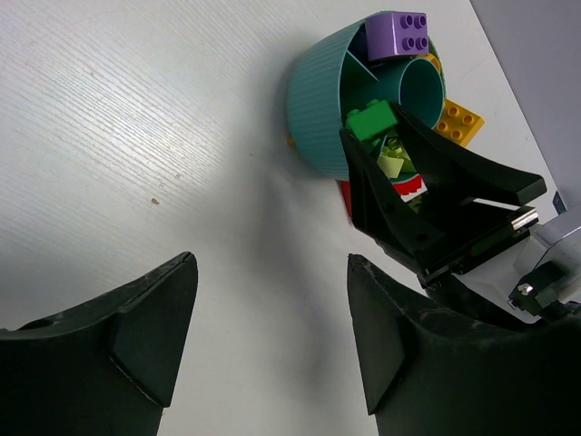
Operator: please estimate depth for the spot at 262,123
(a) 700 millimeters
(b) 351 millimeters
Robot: b
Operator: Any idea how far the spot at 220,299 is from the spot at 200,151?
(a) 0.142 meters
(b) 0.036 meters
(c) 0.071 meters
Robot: a
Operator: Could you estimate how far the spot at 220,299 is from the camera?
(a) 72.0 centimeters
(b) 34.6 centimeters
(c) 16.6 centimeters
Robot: b
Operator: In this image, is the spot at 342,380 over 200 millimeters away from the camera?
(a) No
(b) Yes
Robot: b
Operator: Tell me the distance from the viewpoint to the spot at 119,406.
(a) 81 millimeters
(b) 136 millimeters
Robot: a
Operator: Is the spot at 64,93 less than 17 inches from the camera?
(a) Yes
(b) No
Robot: a
